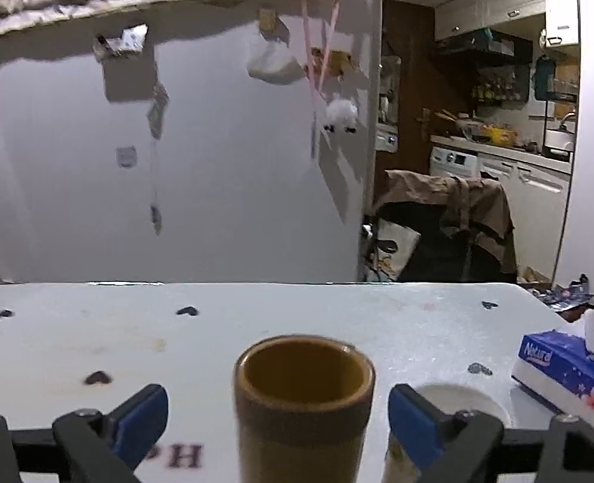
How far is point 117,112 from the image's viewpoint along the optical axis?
3.531ft

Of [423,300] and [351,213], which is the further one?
[351,213]

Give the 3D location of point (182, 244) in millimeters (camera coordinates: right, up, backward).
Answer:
(-314, -6, -1195)

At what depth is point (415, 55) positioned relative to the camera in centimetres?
310.5

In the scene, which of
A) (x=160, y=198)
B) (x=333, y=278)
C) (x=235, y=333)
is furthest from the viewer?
(x=333, y=278)

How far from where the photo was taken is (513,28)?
7.333 feet

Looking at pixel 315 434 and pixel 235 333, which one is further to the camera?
pixel 235 333

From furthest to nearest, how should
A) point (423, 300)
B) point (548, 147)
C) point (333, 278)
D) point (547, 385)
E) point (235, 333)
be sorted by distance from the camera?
1. point (548, 147)
2. point (333, 278)
3. point (423, 300)
4. point (235, 333)
5. point (547, 385)

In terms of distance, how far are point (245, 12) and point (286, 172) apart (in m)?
0.442

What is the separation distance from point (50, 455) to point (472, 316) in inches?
21.79

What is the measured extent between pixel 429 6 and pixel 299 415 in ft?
11.606

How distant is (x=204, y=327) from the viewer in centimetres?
49.1

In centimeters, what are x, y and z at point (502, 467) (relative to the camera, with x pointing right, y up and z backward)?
(4.6, -4.8, -8.1)

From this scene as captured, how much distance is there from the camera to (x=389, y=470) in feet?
0.683

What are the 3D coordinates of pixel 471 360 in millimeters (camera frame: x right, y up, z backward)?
(188, -124, -439)

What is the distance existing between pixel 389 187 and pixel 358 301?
67.3 centimetres

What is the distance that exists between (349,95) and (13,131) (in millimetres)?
933

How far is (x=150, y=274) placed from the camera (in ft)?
3.957

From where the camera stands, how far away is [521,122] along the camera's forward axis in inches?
104.32

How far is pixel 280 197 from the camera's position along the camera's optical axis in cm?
119.0

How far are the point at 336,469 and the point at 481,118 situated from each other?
3.447 metres

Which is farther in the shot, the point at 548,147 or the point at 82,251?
the point at 548,147

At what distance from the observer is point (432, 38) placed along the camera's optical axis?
3.074 m
